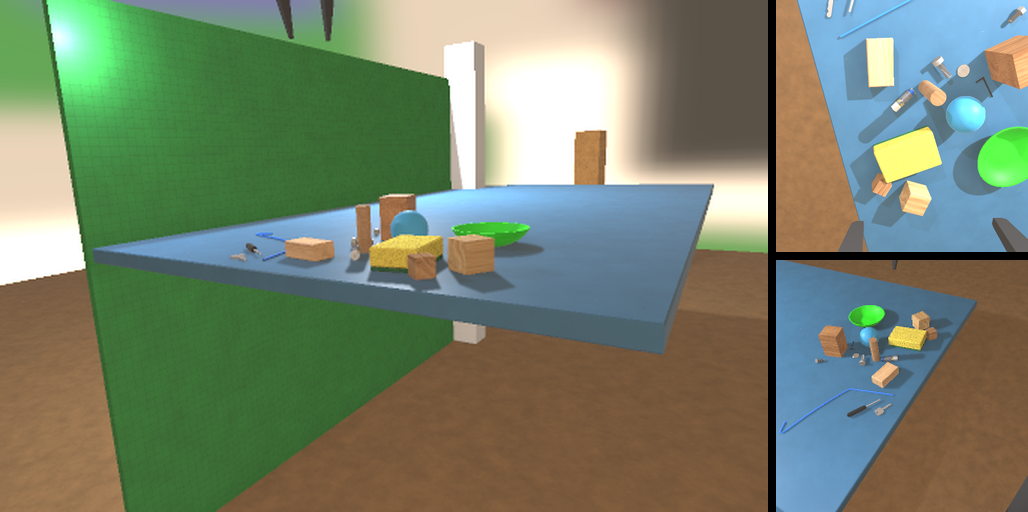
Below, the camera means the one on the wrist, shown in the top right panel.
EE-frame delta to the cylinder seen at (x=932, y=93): 0.06 m to the right, then 0.00 m up, then 0.26 m forward
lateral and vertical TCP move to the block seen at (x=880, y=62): 0.02 m to the left, then 0.04 m up
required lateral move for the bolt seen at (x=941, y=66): Right
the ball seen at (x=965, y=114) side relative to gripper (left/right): Right
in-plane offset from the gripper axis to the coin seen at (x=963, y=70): 0.13 m to the right, then 0.02 m up
